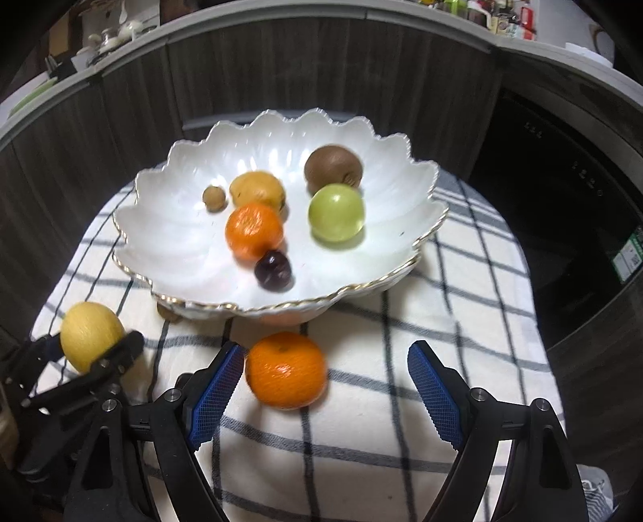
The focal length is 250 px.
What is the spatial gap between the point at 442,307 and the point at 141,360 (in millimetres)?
249

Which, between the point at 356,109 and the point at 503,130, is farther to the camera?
the point at 356,109

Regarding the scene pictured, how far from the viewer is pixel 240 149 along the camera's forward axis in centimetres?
27.2

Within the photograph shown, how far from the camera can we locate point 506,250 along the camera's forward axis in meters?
0.23

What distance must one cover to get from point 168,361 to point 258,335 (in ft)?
0.24

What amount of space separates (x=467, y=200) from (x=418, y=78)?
50.0 cm

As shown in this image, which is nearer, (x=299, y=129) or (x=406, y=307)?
(x=406, y=307)

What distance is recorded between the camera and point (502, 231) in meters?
0.25

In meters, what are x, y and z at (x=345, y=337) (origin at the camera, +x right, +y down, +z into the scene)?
(0.016, 0.045, 0.172)

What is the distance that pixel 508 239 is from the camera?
0.800ft

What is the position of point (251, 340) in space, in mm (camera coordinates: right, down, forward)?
(-51, 48, 169)

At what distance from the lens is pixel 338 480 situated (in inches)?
4.35

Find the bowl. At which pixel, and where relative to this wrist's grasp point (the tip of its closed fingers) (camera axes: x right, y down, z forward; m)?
(181, 237), offset (-0.140, -0.072, 0.082)

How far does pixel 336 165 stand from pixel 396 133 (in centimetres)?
58.7

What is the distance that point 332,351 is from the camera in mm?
166

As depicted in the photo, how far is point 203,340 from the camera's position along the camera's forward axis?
0.17m

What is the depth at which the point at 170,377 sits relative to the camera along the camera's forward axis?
0.14 m

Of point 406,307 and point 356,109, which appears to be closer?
point 406,307
